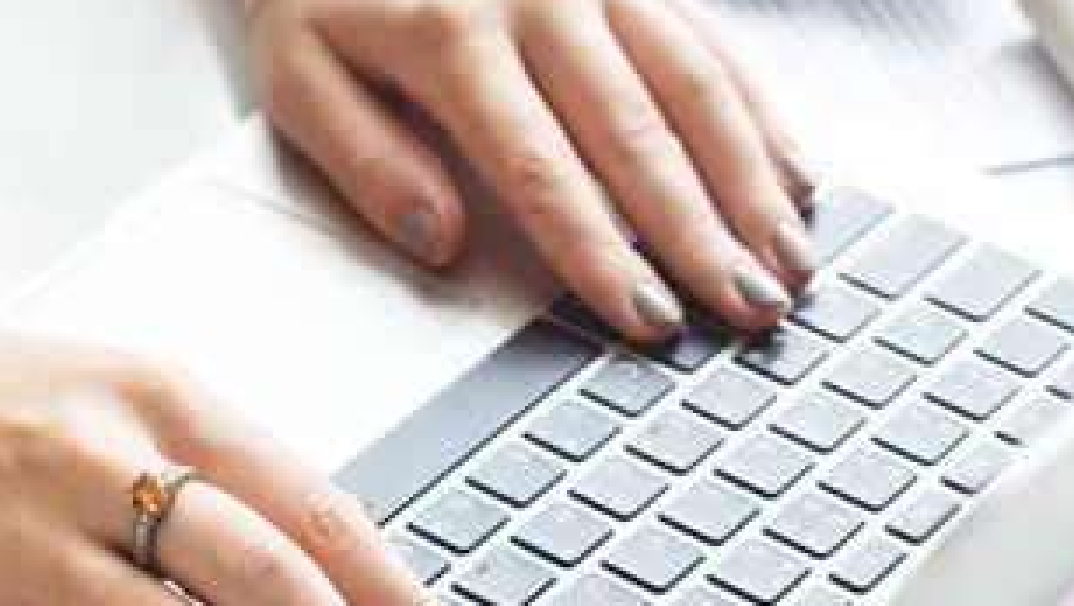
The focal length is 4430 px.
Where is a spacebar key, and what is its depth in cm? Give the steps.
Position in the image: (467, 415)
Edge pixels: (362, 495), (578, 338)
Apparent size = √((578 - 362)² + (495 - 338)²) = 267 px
Real size ≈ 5.2 cm
Depth = focal length × real size / apparent size = 4430 × 5.2 / 267 = 86.3 cm
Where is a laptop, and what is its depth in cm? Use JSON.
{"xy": [578, 572], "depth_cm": 82.6}
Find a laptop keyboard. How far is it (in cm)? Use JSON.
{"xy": [603, 597], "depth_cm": 81.9}
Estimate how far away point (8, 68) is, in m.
0.971
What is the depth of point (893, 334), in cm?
87.6
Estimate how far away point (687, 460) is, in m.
0.851
